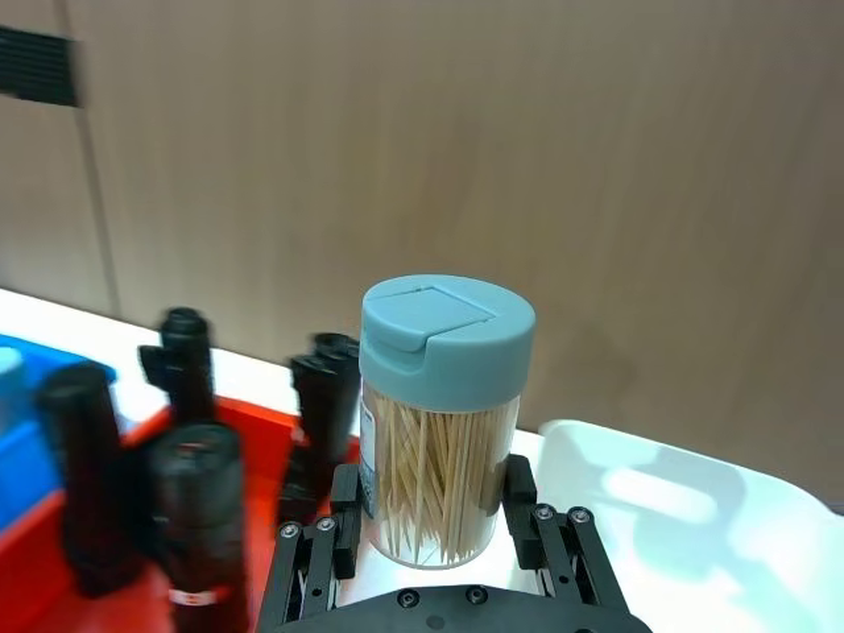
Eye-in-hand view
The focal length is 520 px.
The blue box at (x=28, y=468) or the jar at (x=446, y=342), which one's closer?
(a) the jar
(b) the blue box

a

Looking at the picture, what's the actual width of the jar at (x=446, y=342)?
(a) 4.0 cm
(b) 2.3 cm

a

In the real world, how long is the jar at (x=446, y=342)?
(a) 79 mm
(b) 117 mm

a

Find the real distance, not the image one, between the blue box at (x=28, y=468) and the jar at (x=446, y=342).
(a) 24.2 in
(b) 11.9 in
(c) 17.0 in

c

